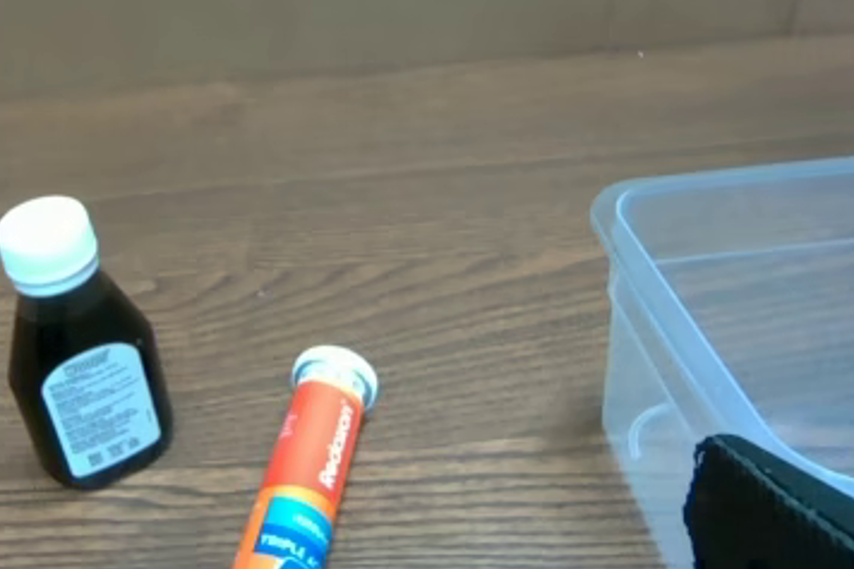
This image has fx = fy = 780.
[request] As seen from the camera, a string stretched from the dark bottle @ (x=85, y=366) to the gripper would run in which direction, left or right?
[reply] right
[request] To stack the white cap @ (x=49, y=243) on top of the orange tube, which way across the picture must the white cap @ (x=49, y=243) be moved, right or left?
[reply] right
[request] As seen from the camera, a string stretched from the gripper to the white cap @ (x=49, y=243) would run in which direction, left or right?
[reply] left
